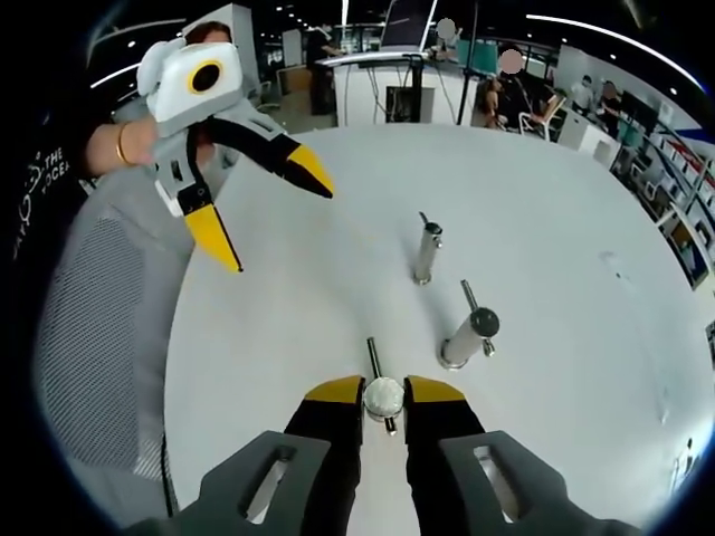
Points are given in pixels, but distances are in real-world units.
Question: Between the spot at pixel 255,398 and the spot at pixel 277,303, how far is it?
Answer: 0.087 meters

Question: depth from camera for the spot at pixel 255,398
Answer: 0.149 meters

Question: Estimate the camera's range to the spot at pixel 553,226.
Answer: 0.262 meters

